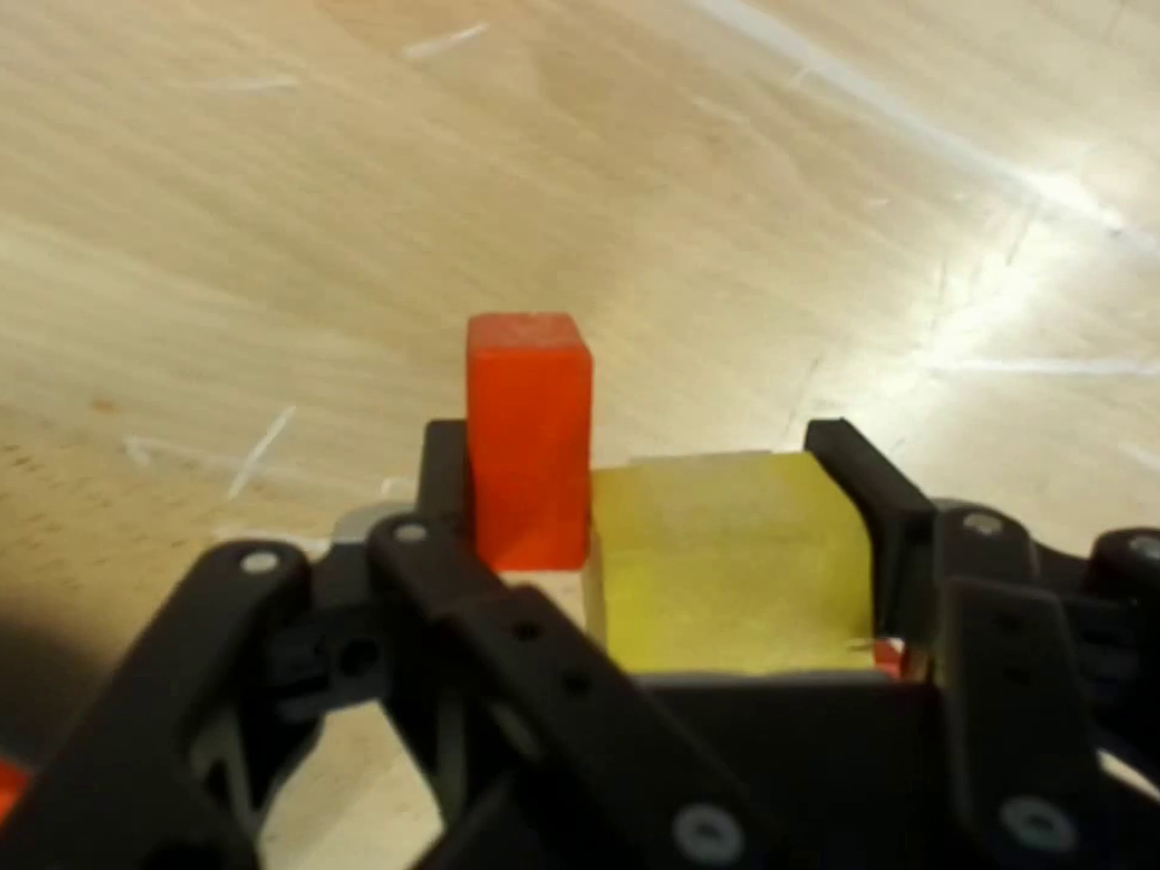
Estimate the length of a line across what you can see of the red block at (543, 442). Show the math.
True size ~ 2.1 cm
Endpoints: (468, 442), (590, 442)
Size in pixels = 590 - 468 = 122 px
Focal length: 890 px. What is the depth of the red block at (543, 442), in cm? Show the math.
Distance = focal length * true size / size in pixels = 890 * 2.1 / 122 = 15.3 cm
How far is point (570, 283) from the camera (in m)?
0.22
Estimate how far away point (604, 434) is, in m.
0.23
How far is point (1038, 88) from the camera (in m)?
0.21
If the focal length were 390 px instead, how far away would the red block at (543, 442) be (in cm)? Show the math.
Distance = focal length * true size / size in pixels = 390 * 2.1 / 122 = 6.7 cm
